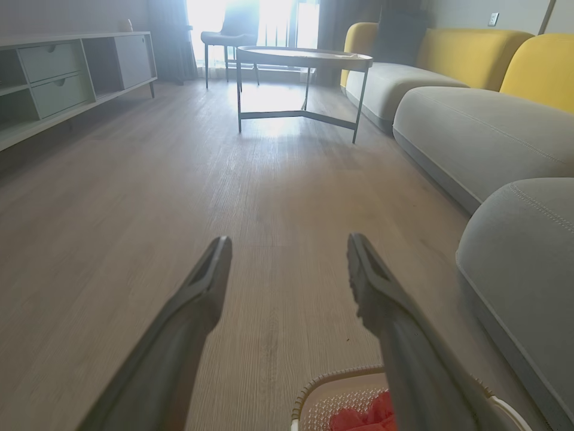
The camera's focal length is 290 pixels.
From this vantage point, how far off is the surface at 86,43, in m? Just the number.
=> 1.684
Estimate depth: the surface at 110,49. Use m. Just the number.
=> 1.728
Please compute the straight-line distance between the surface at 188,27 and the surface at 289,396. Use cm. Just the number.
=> 345.2
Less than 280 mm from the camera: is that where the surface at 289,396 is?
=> Nope
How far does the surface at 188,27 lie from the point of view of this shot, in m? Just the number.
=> 2.937
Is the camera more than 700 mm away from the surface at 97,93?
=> Yep
